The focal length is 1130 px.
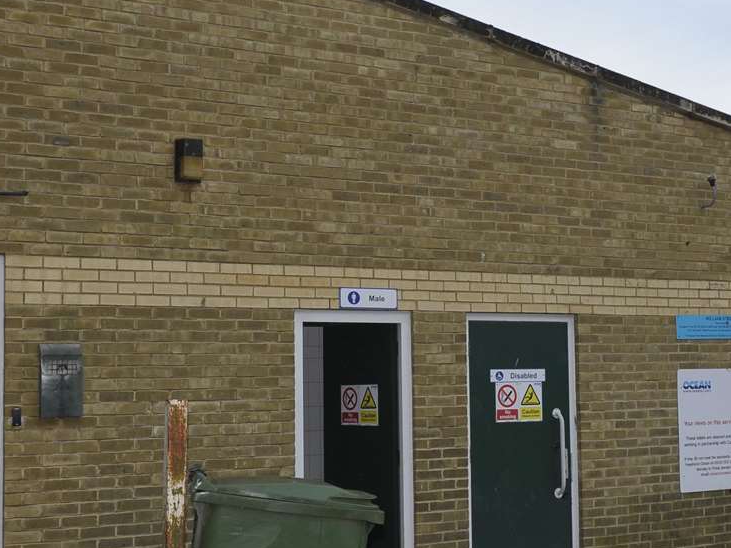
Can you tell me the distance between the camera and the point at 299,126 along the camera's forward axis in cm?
848

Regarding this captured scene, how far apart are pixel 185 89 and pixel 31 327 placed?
1971mm

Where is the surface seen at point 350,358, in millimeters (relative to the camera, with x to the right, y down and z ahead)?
(-118, 696, 9325)

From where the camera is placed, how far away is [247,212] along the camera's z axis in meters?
8.22

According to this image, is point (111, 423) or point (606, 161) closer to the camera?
point (111, 423)

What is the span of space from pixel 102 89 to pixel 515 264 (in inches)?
141

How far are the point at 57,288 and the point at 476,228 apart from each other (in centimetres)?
339

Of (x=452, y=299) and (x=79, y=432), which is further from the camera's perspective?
(x=452, y=299)

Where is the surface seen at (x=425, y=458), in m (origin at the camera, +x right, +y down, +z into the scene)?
(0.47, 1.44, 8.79)

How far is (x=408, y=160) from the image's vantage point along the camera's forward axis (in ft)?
29.3

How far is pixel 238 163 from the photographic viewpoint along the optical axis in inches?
323

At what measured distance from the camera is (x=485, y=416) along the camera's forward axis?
30.0 ft

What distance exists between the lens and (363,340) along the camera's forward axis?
30.1ft

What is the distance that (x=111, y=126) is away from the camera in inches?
306

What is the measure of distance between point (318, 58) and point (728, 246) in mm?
4458

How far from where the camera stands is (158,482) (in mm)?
7647

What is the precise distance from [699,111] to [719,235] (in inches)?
46.1

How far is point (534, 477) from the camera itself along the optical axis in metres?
9.30

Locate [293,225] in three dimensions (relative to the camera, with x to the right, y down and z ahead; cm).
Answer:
(-53, -36, 839)

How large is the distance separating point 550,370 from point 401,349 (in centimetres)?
144

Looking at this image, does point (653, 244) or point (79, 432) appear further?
point (653, 244)
